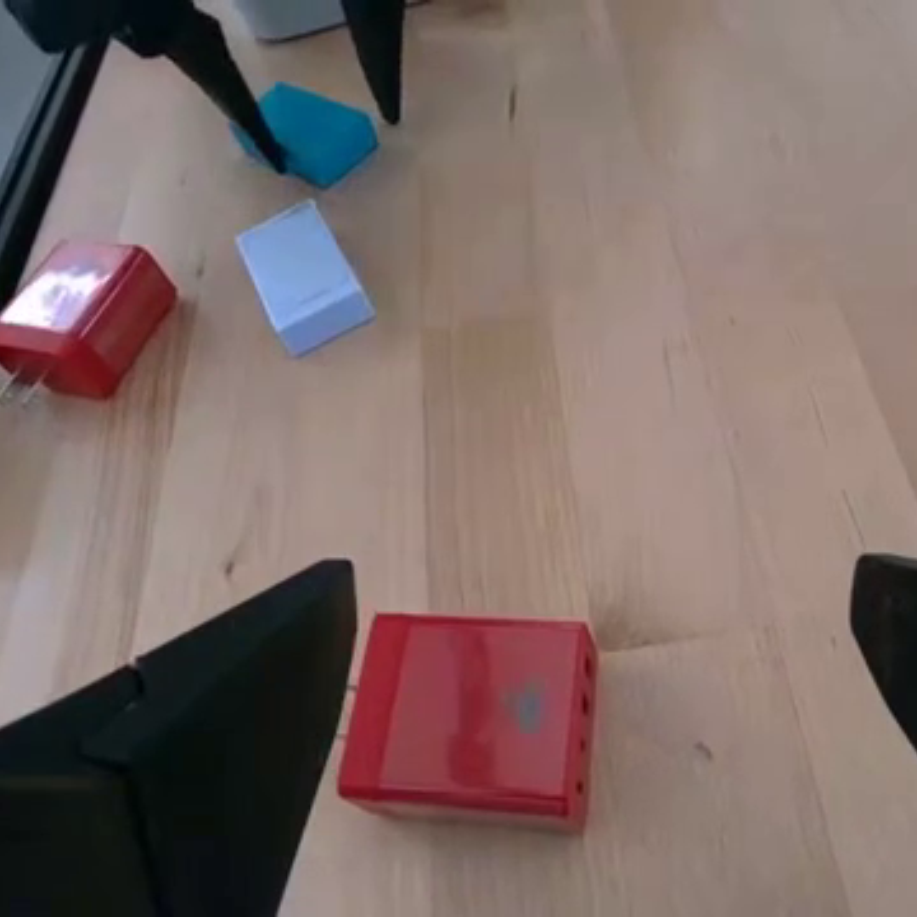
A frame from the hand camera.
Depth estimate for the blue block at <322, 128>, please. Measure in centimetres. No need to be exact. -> 36 cm
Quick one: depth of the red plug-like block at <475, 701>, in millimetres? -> 194 mm
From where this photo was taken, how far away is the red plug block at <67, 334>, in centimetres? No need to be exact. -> 30 cm
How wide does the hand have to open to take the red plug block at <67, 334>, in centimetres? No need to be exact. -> 7 cm
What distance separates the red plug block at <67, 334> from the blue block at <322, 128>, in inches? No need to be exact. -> 5 in
